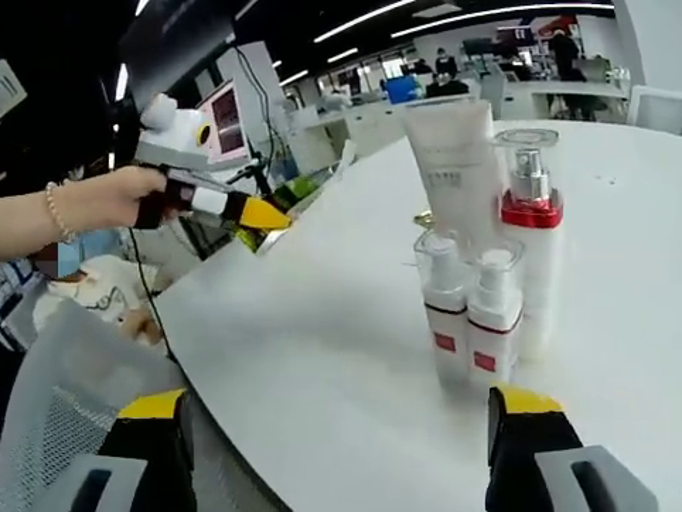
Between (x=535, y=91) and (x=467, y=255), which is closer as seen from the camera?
(x=467, y=255)

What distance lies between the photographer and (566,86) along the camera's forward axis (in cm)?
171.0

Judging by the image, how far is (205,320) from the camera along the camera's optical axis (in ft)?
1.349

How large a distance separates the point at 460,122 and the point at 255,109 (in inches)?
177.42

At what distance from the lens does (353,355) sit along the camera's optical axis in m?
0.269

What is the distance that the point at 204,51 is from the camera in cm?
53.8

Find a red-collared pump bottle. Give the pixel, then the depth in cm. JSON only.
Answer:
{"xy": [529, 255], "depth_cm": 15.1}

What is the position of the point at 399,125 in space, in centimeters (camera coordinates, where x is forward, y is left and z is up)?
(255.8, -54.4, 121.4)

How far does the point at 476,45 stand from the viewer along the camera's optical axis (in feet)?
12.455

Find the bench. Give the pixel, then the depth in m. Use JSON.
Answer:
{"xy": [313, 347], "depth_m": 0.296}

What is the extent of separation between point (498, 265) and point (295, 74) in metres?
5.872

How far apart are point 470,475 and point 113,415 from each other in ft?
0.970

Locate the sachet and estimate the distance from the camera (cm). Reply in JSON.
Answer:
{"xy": [299, 191], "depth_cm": 28.8}

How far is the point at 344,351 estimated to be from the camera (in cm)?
27.8

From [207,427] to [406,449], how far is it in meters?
0.195

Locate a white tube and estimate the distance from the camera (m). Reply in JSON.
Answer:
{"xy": [454, 177], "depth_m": 0.173}

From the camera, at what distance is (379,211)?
1.738ft

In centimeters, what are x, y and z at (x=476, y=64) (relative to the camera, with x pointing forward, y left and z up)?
(405.1, -235.0, 335.0)

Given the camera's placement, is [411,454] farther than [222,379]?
No

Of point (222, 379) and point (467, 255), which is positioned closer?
point (467, 255)

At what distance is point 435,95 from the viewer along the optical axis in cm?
236.9
